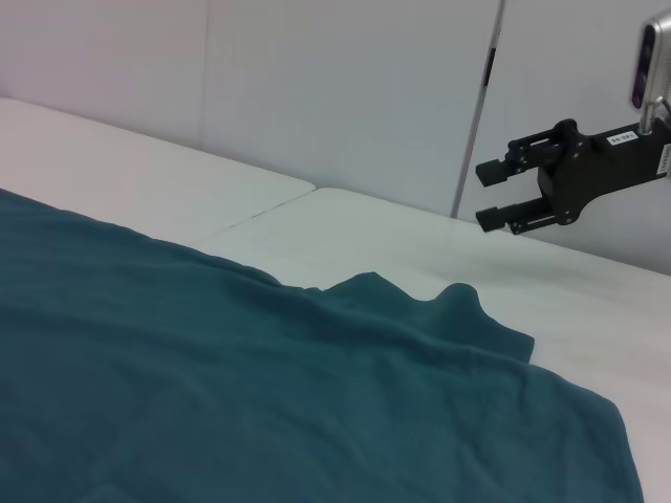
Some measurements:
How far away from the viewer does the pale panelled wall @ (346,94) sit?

83.0 cm

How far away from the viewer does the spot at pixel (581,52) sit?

70.6 cm

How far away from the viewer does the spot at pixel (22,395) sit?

36.6 cm

